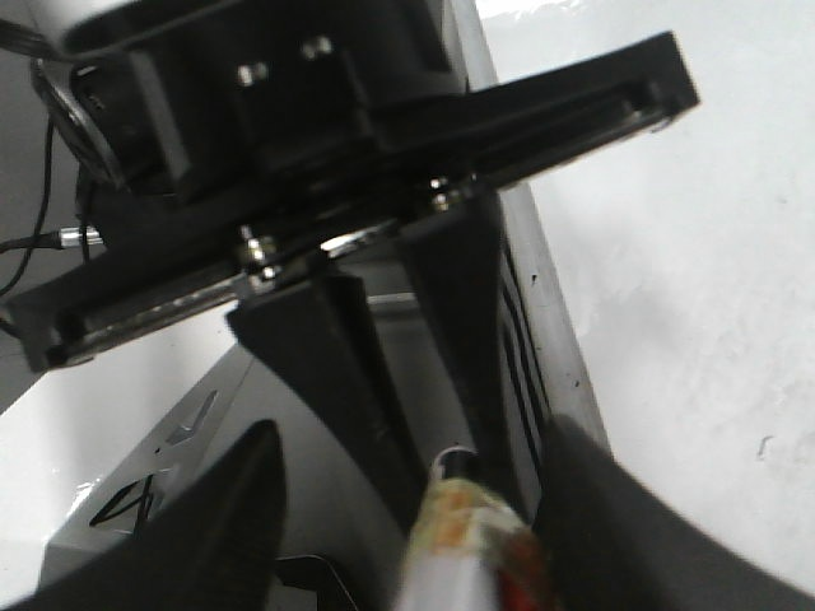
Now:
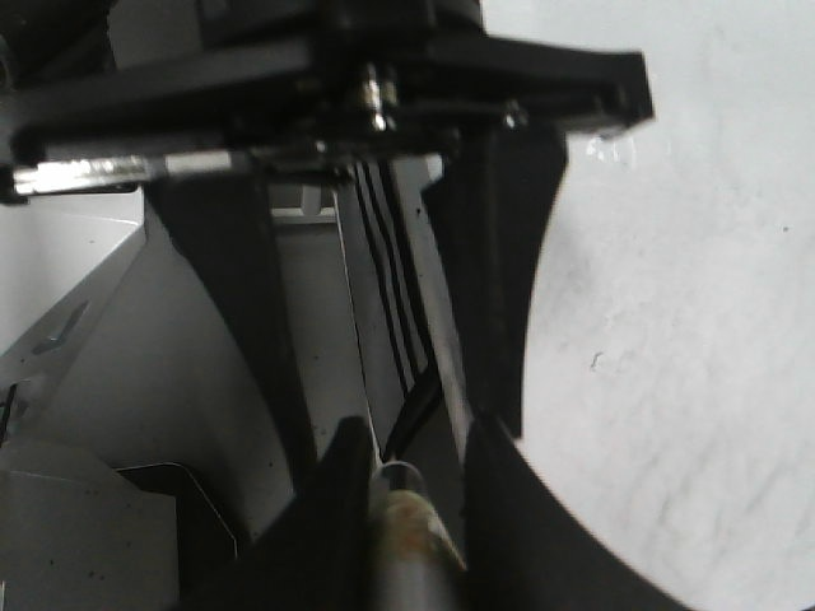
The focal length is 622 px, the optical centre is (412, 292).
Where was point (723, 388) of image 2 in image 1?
out of view
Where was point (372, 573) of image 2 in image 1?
on the gripper
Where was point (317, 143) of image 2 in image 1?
moved
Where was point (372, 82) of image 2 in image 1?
moved
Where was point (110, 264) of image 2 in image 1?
[236, 353]
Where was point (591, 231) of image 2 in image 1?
[742, 284]
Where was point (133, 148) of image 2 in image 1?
moved
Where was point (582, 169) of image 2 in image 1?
[723, 213]
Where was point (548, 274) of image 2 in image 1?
[691, 339]
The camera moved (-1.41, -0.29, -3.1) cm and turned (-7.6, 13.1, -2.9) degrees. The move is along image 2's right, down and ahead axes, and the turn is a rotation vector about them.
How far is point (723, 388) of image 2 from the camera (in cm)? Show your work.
In image 1: out of view, so can't triangulate
Estimated depth: about 23.6 cm
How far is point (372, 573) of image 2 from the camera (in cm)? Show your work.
In image 1: it moves with the camera, so can't triangulate
Estimated depth: about 8.6 cm
